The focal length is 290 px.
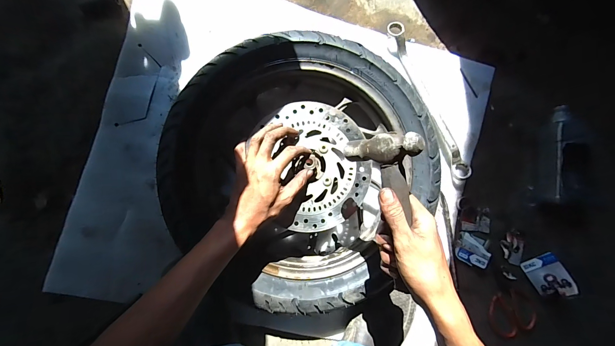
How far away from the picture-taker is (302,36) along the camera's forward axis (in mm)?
500

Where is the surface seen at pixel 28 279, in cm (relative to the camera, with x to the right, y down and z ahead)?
(-50.3, 19.1, 51.3)

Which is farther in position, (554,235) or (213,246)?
(554,235)

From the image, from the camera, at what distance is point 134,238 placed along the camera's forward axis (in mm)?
529

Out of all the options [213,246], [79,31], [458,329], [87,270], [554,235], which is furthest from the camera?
[554,235]

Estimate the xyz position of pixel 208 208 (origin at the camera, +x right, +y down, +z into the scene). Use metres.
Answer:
(-0.171, 0.060, 0.489)

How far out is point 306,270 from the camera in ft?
1.595

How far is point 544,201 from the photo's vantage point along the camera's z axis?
0.605 m

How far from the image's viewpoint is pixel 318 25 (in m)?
0.599

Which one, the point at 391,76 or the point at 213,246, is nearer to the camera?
the point at 213,246

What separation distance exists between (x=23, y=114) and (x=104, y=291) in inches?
14.24

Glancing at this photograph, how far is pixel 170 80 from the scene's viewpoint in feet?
1.848

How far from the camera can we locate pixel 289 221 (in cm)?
46.4

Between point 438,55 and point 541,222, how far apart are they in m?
0.422

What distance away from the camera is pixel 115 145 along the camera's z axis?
535mm

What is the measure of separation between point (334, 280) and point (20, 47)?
713 mm

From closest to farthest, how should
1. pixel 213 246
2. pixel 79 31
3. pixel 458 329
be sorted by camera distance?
pixel 458 329, pixel 213 246, pixel 79 31

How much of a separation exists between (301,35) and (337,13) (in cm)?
16.6

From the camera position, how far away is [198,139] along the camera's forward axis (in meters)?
0.477

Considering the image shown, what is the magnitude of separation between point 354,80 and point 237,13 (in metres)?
0.280

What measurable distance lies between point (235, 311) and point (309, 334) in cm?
15.7

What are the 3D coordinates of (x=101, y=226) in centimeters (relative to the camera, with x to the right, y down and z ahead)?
(-37.0, 9.5, 51.3)

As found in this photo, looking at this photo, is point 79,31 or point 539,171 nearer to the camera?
point 79,31
